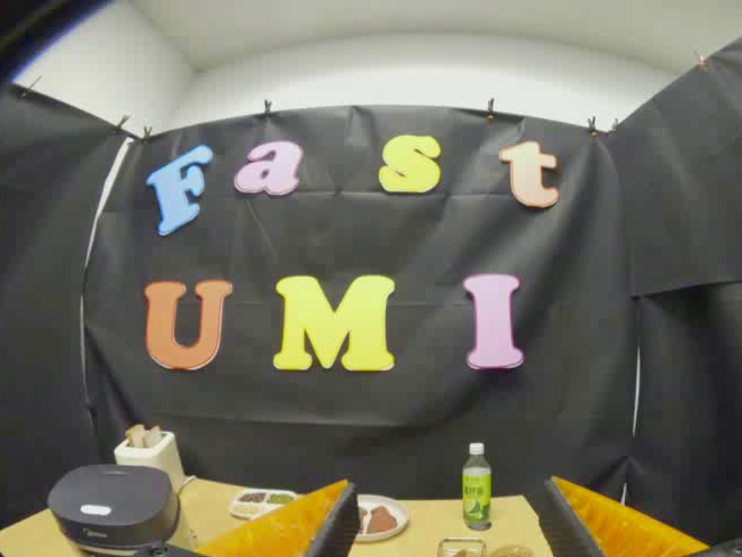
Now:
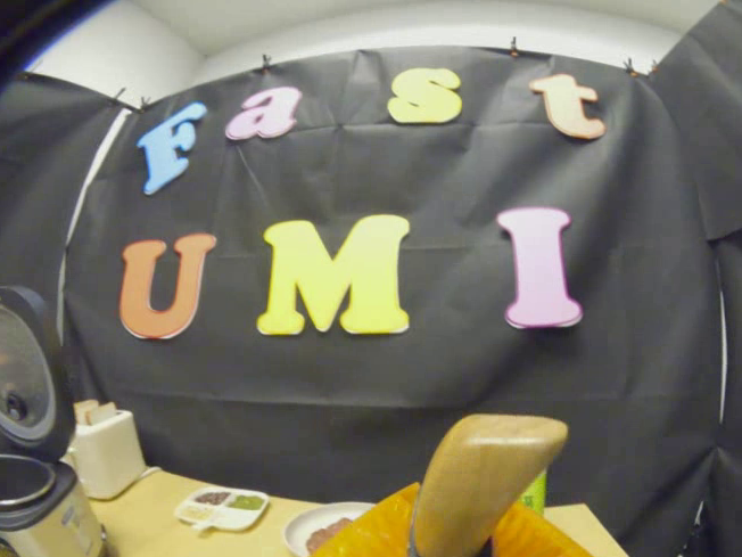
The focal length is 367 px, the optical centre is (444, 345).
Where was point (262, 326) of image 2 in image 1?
[277, 362]
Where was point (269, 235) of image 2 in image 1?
[280, 287]
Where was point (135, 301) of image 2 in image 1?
[161, 336]
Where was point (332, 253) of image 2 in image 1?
[334, 306]
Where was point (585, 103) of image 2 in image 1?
[545, 171]
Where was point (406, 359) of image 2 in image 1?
[392, 390]
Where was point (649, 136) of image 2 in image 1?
[597, 198]
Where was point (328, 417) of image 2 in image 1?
[332, 432]
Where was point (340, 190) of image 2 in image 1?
[339, 250]
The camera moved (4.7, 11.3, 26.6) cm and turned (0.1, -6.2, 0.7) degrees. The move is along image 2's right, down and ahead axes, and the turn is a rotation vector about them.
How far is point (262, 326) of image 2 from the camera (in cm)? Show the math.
Match in image 1: (277, 362)
Lens distortion: too large to triangulate
Estimated depth ≈ 77.8 cm
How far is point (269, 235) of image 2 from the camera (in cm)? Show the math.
Match in image 1: (280, 287)
Lens distortion: too large to triangulate
Estimated depth ≈ 78.3 cm
